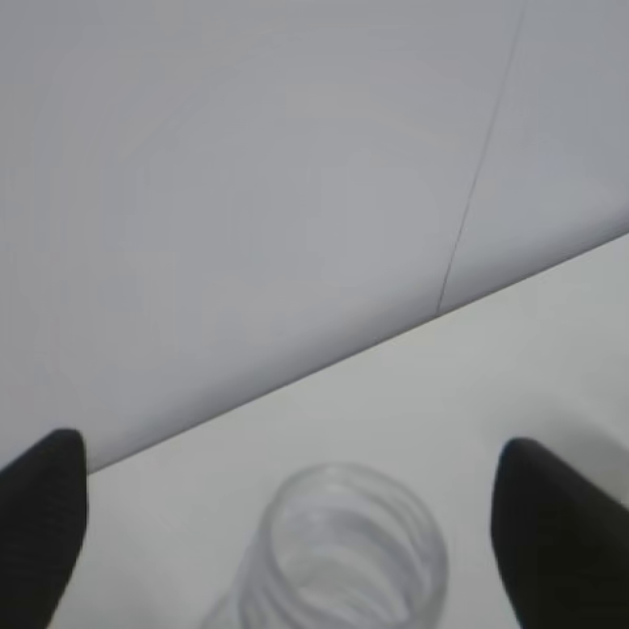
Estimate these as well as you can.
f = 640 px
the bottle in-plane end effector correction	0.022 m to the right / 0.141 m down
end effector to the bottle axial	0.135 m
